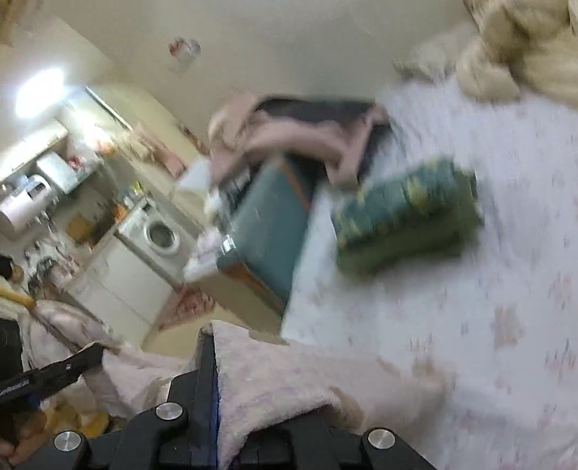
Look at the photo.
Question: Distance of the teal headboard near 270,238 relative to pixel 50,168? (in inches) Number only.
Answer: 101.7

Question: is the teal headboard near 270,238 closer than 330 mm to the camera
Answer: no

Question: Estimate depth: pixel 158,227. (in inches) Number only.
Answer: 109.1

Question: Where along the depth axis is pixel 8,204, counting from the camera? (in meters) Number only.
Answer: 1.884

